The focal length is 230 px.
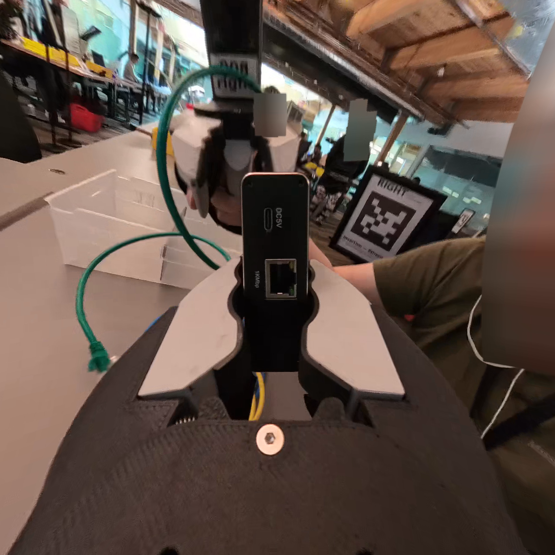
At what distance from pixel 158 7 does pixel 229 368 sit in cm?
719.7

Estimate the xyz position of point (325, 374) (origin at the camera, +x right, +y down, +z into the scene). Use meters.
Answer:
(0.014, 0.028, 0.067)

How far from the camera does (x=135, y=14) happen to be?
171.81 inches

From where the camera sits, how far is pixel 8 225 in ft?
1.227

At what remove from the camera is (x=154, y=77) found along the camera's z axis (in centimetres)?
499.9

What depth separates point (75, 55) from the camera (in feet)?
10.258

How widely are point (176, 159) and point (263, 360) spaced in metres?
0.119

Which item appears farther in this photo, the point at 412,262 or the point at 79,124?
the point at 79,124

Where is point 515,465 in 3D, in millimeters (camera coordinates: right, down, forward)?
(273, 216, 267)

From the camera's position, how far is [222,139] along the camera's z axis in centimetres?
17.1

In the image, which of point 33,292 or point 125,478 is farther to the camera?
point 33,292

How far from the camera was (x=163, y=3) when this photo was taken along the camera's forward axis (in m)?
4.439

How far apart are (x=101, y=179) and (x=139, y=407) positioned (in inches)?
19.51

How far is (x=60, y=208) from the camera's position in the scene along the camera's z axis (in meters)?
0.322

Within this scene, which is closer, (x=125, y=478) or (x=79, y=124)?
(x=125, y=478)

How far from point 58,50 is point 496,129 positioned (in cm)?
723.0

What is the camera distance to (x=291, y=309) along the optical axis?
0.325 feet
